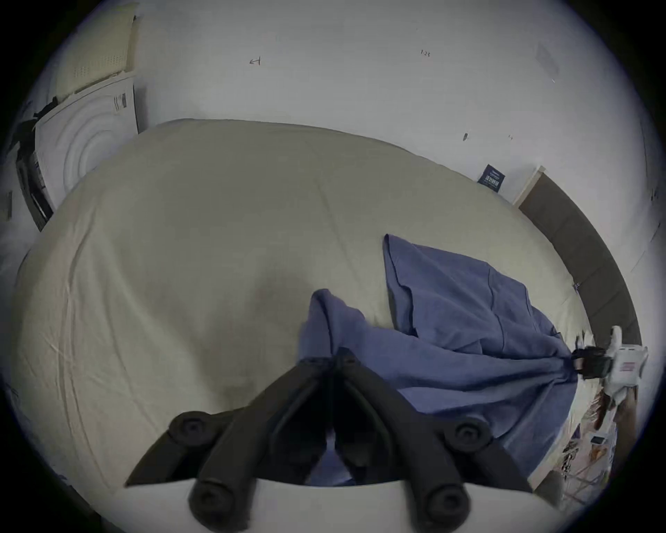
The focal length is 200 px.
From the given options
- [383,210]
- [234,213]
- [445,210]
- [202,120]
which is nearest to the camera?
[234,213]

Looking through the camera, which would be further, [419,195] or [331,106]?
[331,106]

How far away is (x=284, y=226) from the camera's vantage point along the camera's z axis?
26.4 cm

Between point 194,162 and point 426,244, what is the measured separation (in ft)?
1.722

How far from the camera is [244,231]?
24.2 centimetres

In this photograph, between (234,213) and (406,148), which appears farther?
(406,148)

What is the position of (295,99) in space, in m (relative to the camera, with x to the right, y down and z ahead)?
(-0.147, -0.646, 0.568)

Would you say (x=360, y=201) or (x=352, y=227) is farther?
(x=360, y=201)

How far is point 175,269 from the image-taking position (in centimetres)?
18.5

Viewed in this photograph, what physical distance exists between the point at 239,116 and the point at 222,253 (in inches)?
29.91

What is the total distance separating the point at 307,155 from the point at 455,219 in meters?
0.401

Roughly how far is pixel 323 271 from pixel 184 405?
20.7cm

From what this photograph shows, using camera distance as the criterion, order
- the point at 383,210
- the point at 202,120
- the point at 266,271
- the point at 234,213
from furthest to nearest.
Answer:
the point at 202,120, the point at 383,210, the point at 234,213, the point at 266,271

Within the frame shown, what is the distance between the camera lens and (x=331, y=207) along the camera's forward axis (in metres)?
0.314

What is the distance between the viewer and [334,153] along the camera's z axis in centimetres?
48.9

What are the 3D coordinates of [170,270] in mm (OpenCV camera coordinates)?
(-192, 3, 182)

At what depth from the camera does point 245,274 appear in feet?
0.669

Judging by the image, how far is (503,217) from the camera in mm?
566

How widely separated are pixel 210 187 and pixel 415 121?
797mm

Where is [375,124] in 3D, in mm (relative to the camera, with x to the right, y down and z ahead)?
(169, -578, 648)

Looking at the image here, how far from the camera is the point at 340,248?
25.9 centimetres

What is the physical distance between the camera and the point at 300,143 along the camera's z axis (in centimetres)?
50.5

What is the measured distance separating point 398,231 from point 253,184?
26.9 cm
